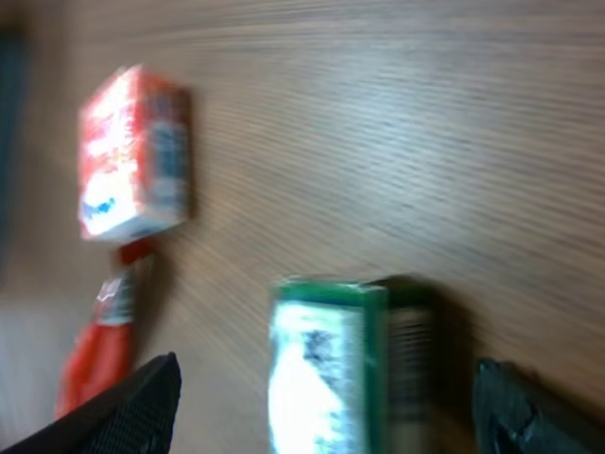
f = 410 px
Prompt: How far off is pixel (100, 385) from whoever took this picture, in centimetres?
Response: I'd say 22.0 centimetres.

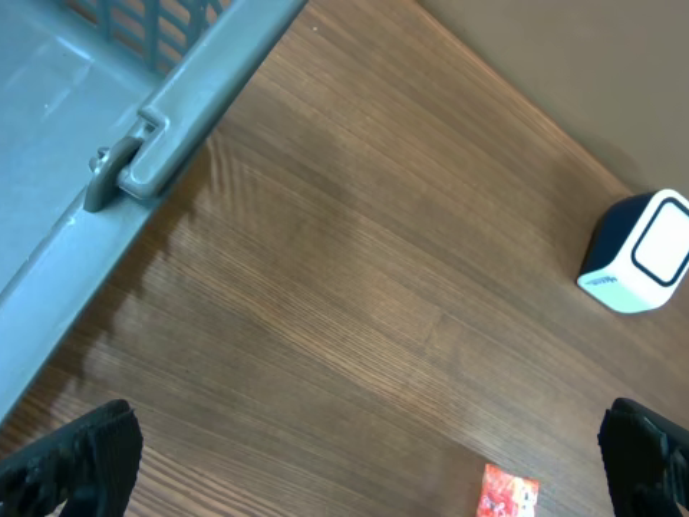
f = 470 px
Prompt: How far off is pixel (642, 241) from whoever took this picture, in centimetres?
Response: I'd say 46.8 centimetres.

